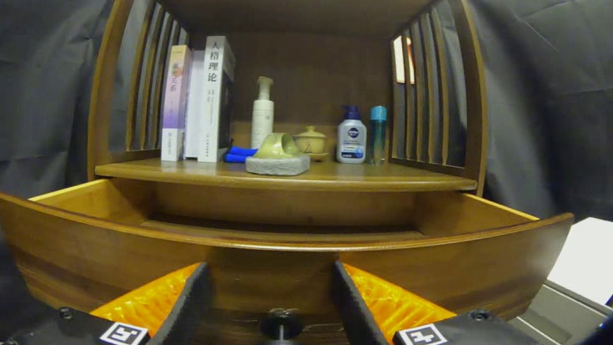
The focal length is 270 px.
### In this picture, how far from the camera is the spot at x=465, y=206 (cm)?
32.2

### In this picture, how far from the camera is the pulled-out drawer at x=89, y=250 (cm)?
13.4

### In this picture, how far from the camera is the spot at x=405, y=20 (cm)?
48.6

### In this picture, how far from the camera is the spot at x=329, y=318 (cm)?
15.2

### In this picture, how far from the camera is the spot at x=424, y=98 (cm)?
49.8

